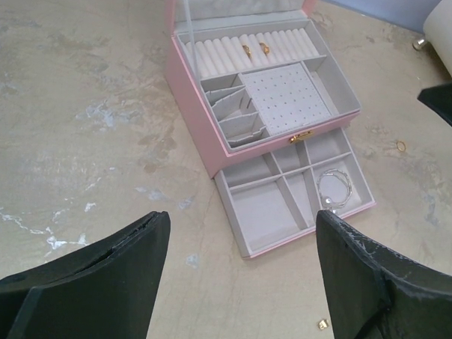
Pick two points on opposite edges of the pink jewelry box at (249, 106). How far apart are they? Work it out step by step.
Actual size ~ 24.3 cm
Endpoints: (187, 125), (345, 79)
Size in pixels = sqrt((345 - 187)**2 + (125 - 79)**2) = 165 px
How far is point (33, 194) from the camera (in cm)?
34.6
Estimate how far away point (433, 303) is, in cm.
5.1
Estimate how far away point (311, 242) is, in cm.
45.1
